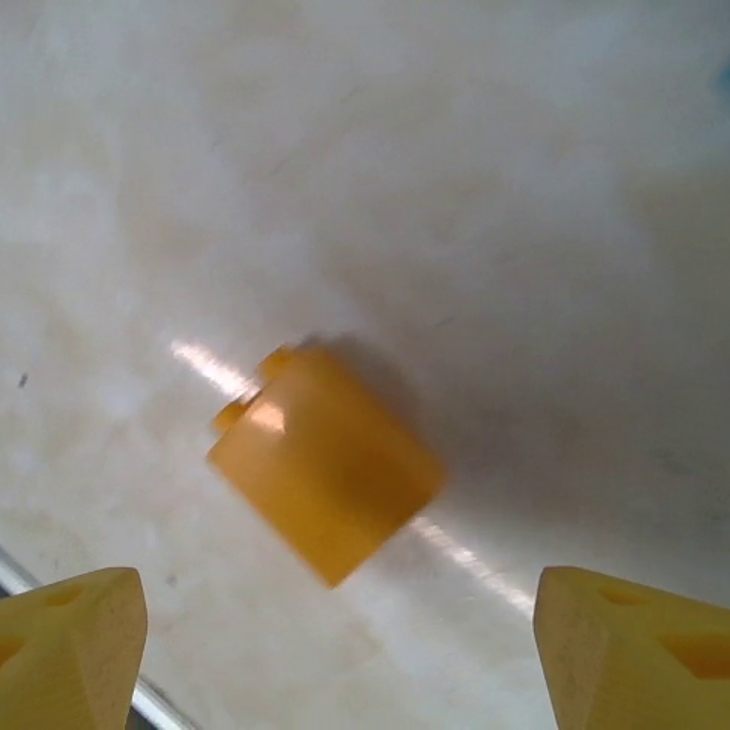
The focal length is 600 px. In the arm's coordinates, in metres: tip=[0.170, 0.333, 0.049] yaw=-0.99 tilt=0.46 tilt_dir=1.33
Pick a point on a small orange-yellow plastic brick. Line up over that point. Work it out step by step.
Small orange-yellow plastic brick: pixel (329, 464)
Going straight down, the gripper lands at: (379, 539)
Gap right in the image ≈ -0.010 m
Gap up in the image ≈ 0.015 m
Image right, in the arm's axes = (cos(yaw), sin(yaw)) = (cos(-0.99), sin(-0.99)) = (0.549, -0.836)
Image up, in the arm's axes = (-sin(yaw), cos(yaw)) = (0.836, 0.549)
Move = gap right · image right + gap up · image up = -0.010 · (0.549, -0.836) + 0.015 · (0.836, 0.549) = (0.007, 0.017) m
Target = tip + move = (0.170, 0.333) + (0.007, 0.017) = (0.177, 0.350) m
Length of the move = √(0.007² + 0.017²) = 0.018 m
Lined up already (within 0.02 m)? 0.018 < 0.02, so yes
